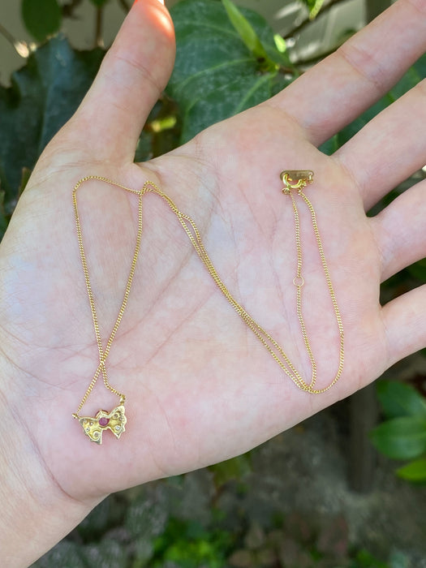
The gold necklace at x=257, y=330 is at a depth of 22.4 cm.
The actual distance between the point at x=278, y=345 and the gold necklace at x=257, y=330 is close to 0.6 cm.
In camera coordinates, the point at x=278, y=345 has a depth of 22.3 cm.
Measured point to point, the point at x=204, y=325 and the point at x=19, y=403 are 4.8 cm apart.
The photo places the point at x=19, y=403 at a depth of 21.2 cm.
The photo places the point at x=28, y=238 at a depth of 21.2 cm.
The distance from the camera to the point at x=204, y=325 comes out to 22.2 cm.
